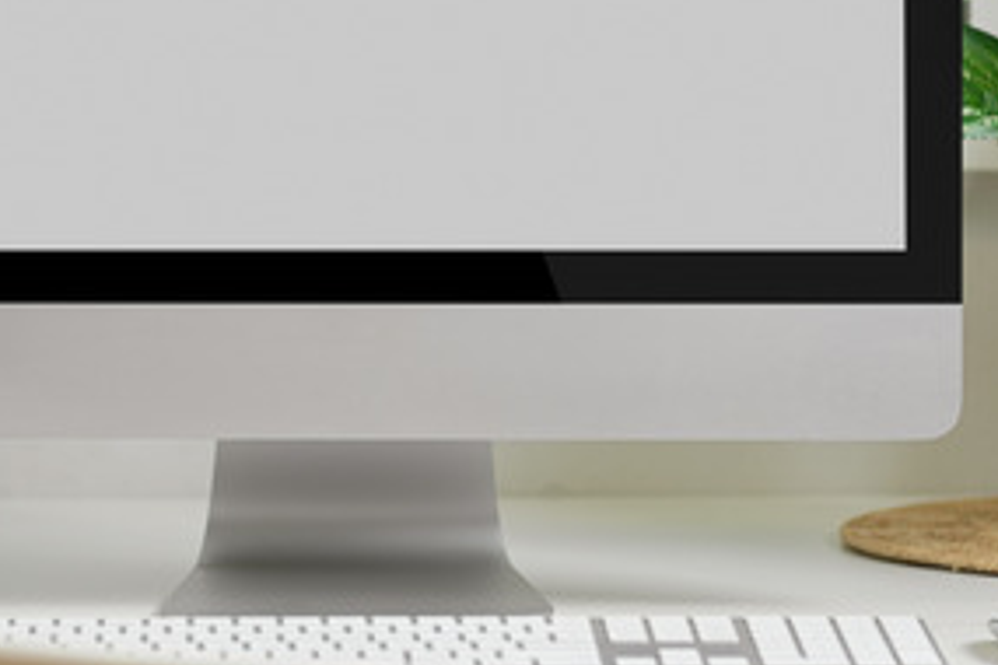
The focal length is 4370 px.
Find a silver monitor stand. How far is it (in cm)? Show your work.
Location: (355, 533)
Endpoints: (208, 533), (499, 533)
Size in the image = 499 − 208 = 291 px
Physical size ≈ 13.0 cm
Depth = focal length × physical size / size in the image = 4370 × 13.0 / 291 = 195.2 cm
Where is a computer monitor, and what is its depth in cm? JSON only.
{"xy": [362, 36], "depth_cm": 191.9}
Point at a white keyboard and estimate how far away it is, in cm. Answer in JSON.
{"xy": [488, 642], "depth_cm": 179.5}
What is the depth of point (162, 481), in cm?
225.6
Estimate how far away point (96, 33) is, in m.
1.913
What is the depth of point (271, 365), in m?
1.907
